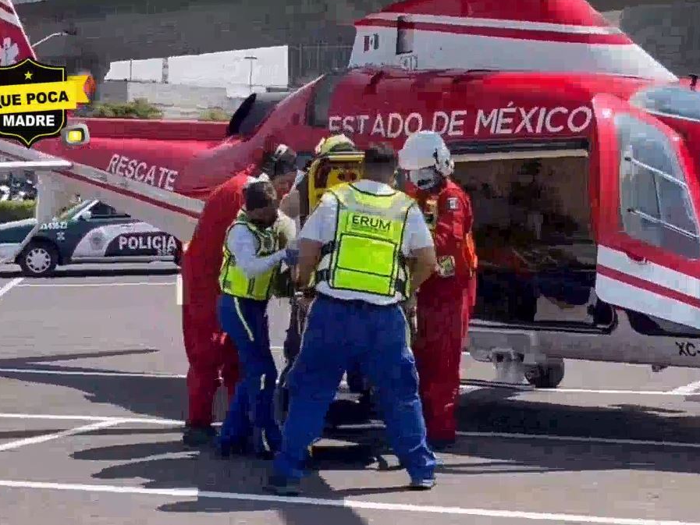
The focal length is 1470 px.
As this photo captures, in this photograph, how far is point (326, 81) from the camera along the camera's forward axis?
1110 cm

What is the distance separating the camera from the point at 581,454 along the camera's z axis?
8832 millimetres

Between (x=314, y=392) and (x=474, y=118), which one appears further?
(x=474, y=118)

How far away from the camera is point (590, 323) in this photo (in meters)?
9.42

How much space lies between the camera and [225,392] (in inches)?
439

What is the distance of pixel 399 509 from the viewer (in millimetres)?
7208

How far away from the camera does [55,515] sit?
710cm

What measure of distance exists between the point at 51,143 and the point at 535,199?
5556 millimetres

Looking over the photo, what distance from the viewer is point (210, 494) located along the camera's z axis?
7.60 metres

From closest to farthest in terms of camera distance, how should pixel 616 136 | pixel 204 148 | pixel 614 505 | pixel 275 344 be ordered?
pixel 614 505
pixel 616 136
pixel 204 148
pixel 275 344

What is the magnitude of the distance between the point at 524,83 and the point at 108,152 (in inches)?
197

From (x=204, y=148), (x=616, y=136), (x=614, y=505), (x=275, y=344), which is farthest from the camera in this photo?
(x=275, y=344)

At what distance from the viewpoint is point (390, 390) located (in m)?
7.57

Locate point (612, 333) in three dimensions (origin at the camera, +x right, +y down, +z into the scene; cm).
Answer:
(167, 45, 927)

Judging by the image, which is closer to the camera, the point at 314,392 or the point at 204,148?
the point at 314,392

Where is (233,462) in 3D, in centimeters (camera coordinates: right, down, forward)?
(-68, 116, 855)

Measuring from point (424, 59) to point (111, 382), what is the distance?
3810 millimetres

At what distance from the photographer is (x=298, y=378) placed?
750 centimetres

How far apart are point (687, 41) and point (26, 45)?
167ft

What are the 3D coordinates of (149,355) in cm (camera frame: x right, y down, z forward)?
(-196, 91, 1437)

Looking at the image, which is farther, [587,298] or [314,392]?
[587,298]

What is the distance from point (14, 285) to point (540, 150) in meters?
15.5

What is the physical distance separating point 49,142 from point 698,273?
7.46 metres
